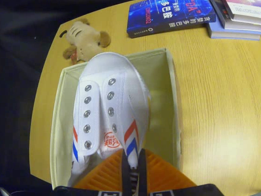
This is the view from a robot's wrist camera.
[request] From this vantage point, how far off is the small brown plush toy at x=84, y=40?
[reply] Around 444 millimeters.
[request] Please tell me the depth of the wooden table at x=252, y=112 as seen from the camera.
[reply] It's roughly 264 millimeters from the lens.
[request] How far into the scene is pixel x=171, y=11, counting from the camera?
[reply] Approximately 367 millimeters.
[request] Distance between the blue book at x=169, y=12 and the white canvas shoe at x=108, y=103 please
[reply] Close to 390 millimeters.
[request] Compute the depth difference, pixel x=16, y=32 minus pixel x=232, y=129.
[reply] About 391 millimeters further away.
[request] Of the two, the blue book at x=169, y=12 and the white canvas shoe at x=108, y=103, which one is farther back?
[reply] Farther: the blue book
[request] How distant is the small brown plush toy at x=84, y=40 from the wooden table at x=252, y=112?
[reply] It's about 527 millimeters.
